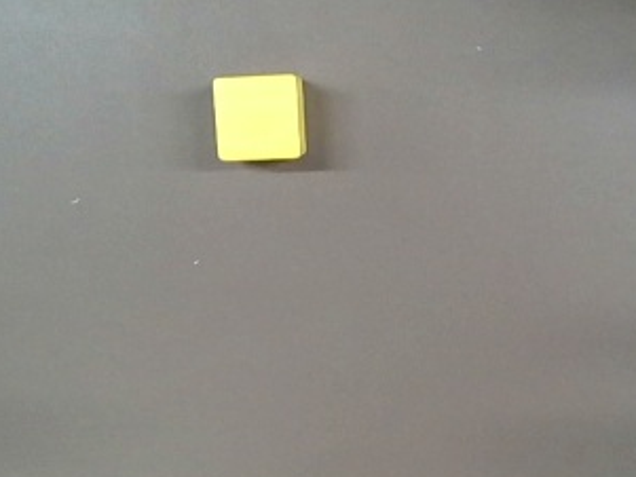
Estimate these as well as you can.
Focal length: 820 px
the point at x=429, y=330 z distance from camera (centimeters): 56
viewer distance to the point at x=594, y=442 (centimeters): 56
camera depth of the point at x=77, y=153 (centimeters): 56
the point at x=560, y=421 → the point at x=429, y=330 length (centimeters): 12
